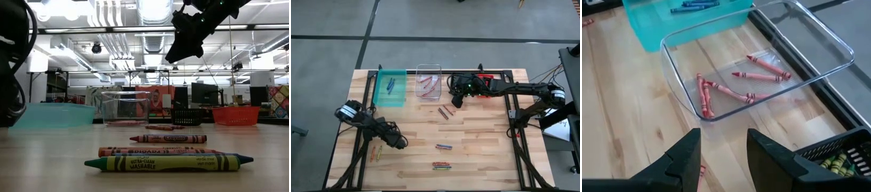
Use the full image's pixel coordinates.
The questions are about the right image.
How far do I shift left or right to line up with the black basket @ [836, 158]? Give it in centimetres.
17.6 centimetres to the right.
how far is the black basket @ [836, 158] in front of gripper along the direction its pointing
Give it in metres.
~0.142 metres.
